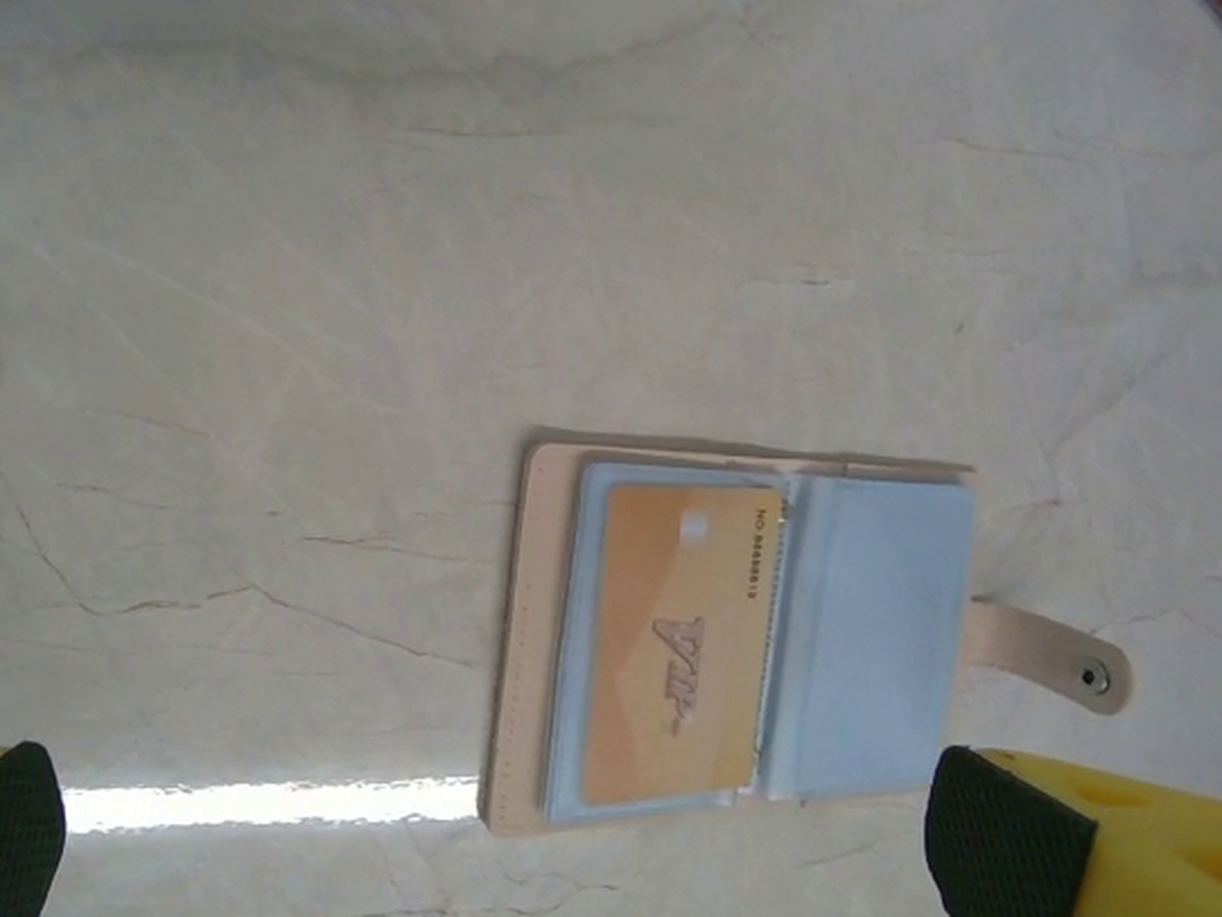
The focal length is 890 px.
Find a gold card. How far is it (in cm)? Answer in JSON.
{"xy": [687, 572], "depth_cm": 23.5}
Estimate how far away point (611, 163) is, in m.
0.222
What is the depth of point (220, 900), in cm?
21.0
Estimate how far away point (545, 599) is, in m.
0.230
